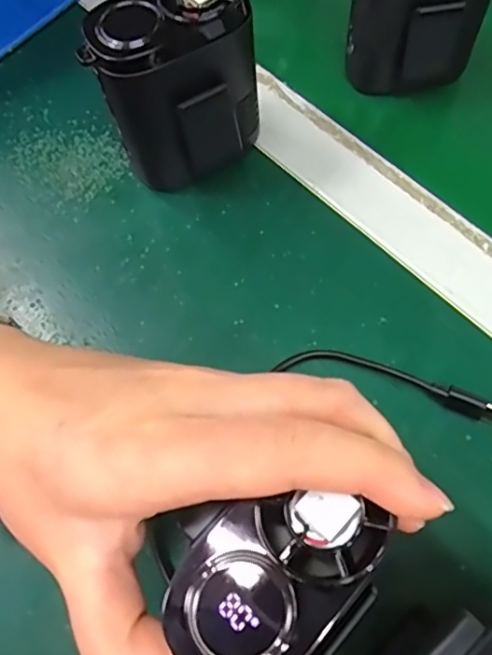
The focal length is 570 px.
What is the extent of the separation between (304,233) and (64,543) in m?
0.172

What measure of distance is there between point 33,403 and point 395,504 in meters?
0.106

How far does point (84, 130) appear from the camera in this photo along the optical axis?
30.6cm

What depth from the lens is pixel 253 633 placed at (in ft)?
0.442

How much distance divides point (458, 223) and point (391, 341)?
0.072 metres

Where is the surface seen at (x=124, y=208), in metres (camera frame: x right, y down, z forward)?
(-0.060, -0.059, 0.283)

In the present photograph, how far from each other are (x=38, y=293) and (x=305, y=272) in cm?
12.5

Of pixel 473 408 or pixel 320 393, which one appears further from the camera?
pixel 473 408

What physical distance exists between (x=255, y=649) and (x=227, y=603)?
1.2 centimetres

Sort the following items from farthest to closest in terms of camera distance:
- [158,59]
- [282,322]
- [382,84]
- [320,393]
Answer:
[382,84], [282,322], [158,59], [320,393]

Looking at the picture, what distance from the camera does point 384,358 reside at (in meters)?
0.245

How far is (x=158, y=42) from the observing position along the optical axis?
8.54 inches

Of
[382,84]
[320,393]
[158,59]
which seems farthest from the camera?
[382,84]

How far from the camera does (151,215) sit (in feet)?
0.919

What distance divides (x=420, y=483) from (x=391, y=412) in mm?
100

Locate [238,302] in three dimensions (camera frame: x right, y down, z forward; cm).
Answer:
(-0.3, -1.1, 25.9)

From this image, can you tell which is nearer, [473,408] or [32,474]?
[32,474]

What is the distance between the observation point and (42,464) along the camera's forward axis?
15.4 centimetres

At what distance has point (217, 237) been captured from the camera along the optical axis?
0.274 m

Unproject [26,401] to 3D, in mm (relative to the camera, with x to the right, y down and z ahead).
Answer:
(-65, 22, 171)

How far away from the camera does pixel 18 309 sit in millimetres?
263

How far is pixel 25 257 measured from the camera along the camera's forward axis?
27.7 cm

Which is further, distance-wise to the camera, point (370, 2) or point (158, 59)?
point (370, 2)
